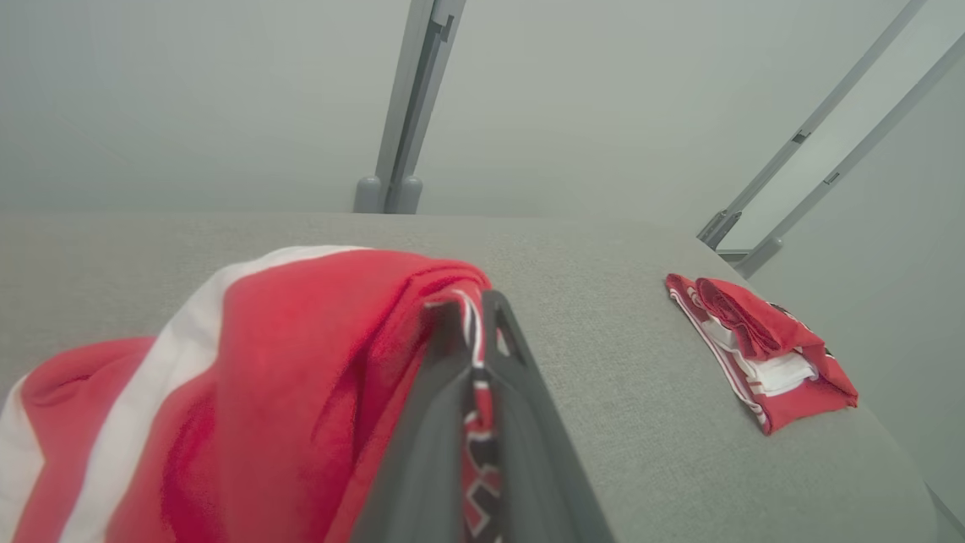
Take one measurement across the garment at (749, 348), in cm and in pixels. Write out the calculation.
Real size ≈ 9.2 cm
Edge pixels: (722, 367), (795, 318)
Size in pixels = √((795 − 722)² + (367 − 318)²) = 88 px
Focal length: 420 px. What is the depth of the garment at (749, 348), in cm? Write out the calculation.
Distance = focal length × real size / size in pixels = 420 × 9.2 / 88 = 43.9 cm
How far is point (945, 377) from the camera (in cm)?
82.7
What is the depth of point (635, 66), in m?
0.731
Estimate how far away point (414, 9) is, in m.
0.535
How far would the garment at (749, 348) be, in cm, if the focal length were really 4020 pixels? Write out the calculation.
Distance = focal length × real size / size in pixels = 4020 × 9.2 / 88 = 420.3 cm
